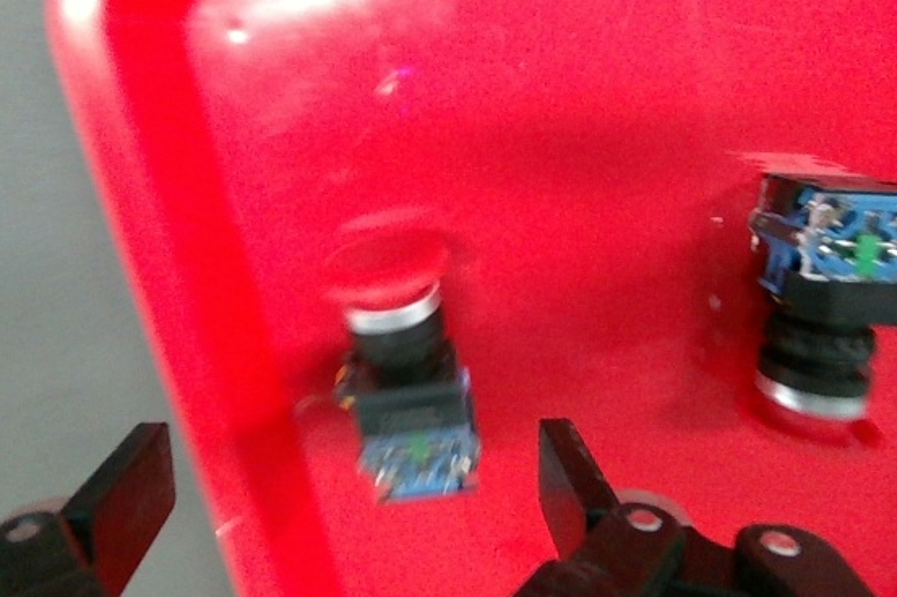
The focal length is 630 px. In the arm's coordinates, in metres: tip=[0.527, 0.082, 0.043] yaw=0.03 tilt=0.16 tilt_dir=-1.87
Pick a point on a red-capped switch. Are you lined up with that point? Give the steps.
Red-capped switch: pixel (401, 388)
Going straight down, the gripper lands at: (365, 421)
Error right in the image ≈ 0.010 m
Error up in the image ≈ 0.011 m
Image right, in the arm's axes = (cos(yaw), sin(yaw)) = (cos(0.03), sin(0.03)) = (1.000, 0.030)
Image up, in the arm's axes = (-sin(yaw), cos(yaw)) = (-0.030, 1.000)
Move = error right * image right + error up * image up = 0.010 * (1.000, 0.030) + 0.011 * (-0.030, 1.000) = (0.010, 0.011) m
Target = tip + move = (0.527, 0.082) + (0.010, 0.011) = (0.537, 0.093) m
Length of the move = sqrt(0.010^2 + 0.011^2) = 0.015 m
Lined up (within 0.02 m)? 0.015 < 0.02, so yes
